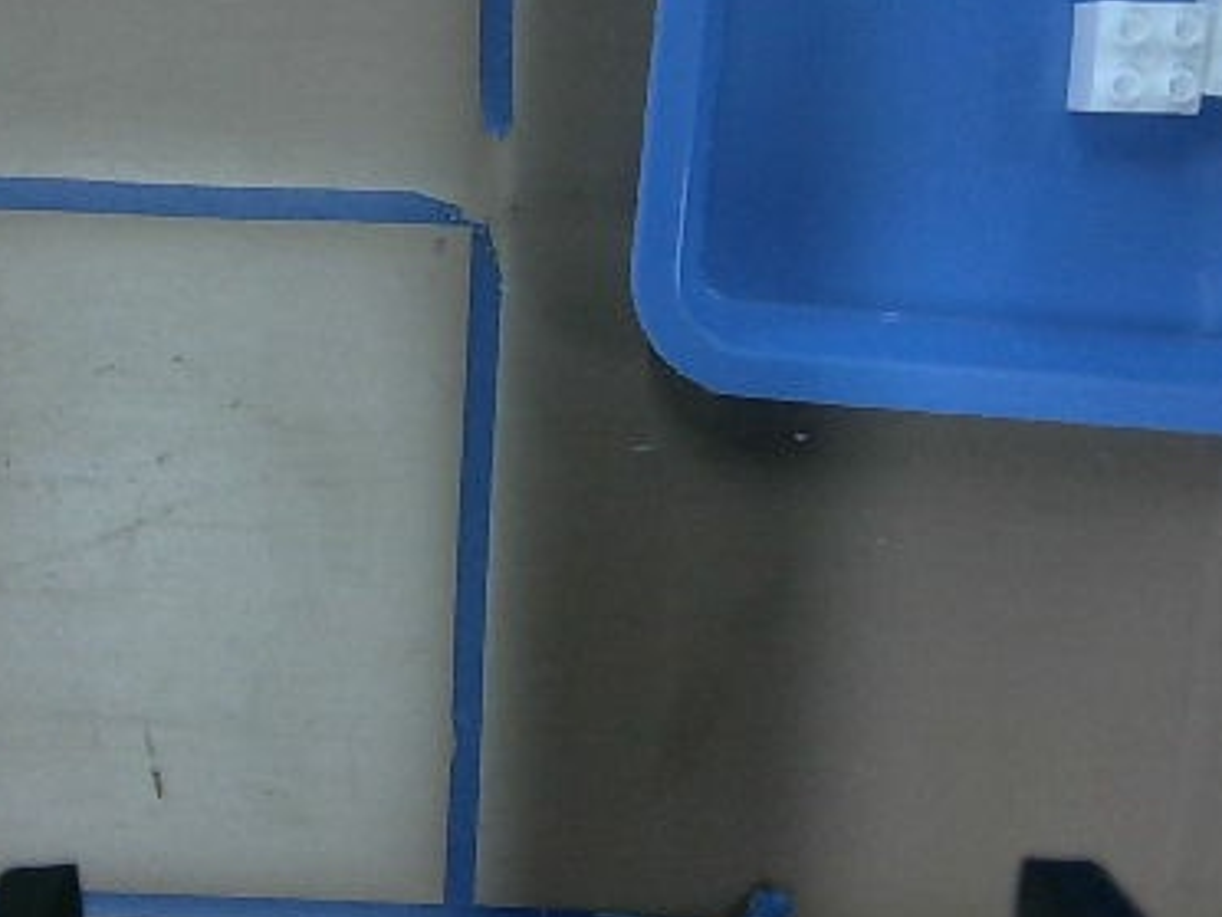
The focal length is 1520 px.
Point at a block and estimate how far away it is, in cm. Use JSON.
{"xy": [1134, 47], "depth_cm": 44.1}
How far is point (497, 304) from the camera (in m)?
0.479
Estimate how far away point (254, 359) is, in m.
0.483
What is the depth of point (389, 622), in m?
0.497
